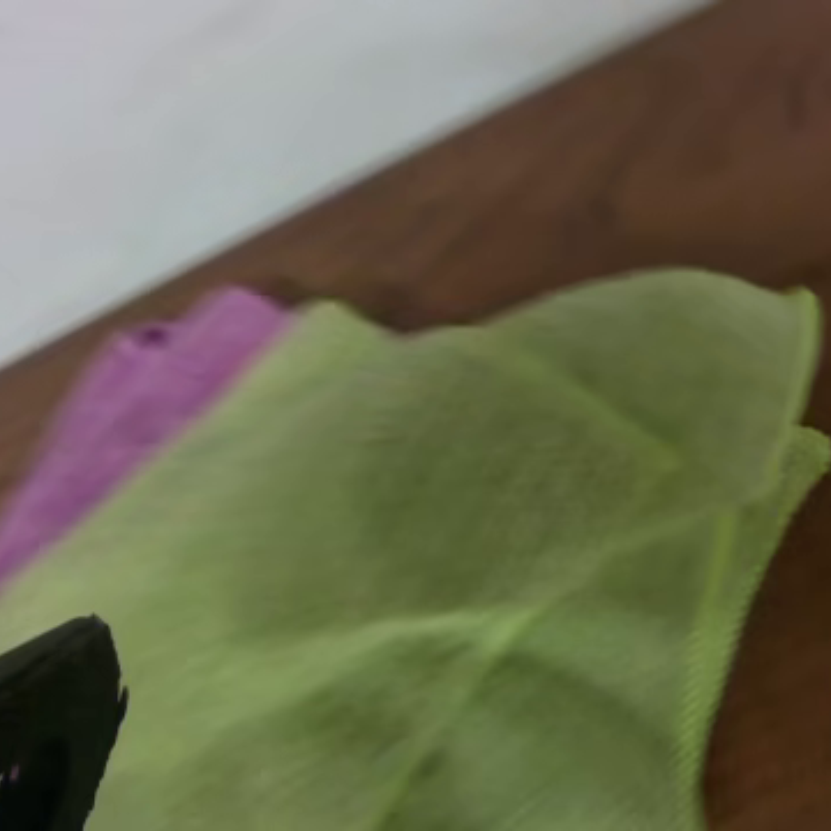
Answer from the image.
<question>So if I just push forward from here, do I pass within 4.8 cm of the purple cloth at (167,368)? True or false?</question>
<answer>false</answer>
